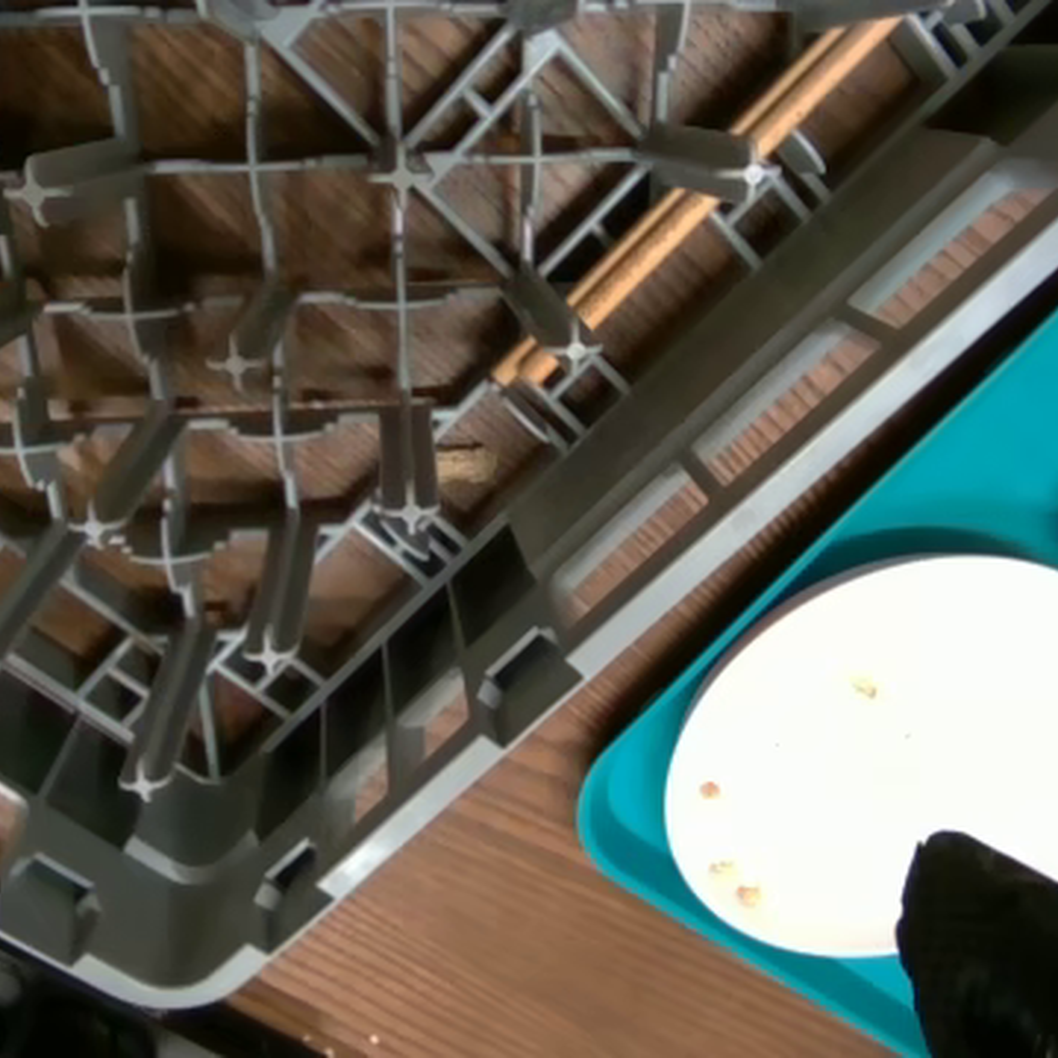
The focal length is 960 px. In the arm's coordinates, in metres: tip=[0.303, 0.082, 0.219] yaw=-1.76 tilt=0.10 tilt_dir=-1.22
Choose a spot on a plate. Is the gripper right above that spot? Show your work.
Plate: at (930, 706)
Where the gripper would land: (394, 363)
Error right in the picture ≈ 0.204 m
Error up in the picture ≈ -0.135 m
Picture right, in the arm's axes = (cos(yaw), sin(yaw)) = (cos(-1.76), sin(-1.76)) = (-0.188, -0.982)
Picture up, in the arm's axes = (-sin(yaw), cos(yaw)) = (0.982, -0.188)
Move = error right × picture right + error up × picture up = 0.204 × (-0.188, -0.982) + (-0.135) × (0.982, -0.188) = (-0.171, -0.175) m
New position = tip + move = (0.303, 0.082) + (-0.171, -0.175) = (0.132, -0.093) m
Distance to move = √((-0.171)² + (-0.175)²) = 0.245 m
Lined up (within 0.02 m)? 0.245 ≥ 0.02, so no
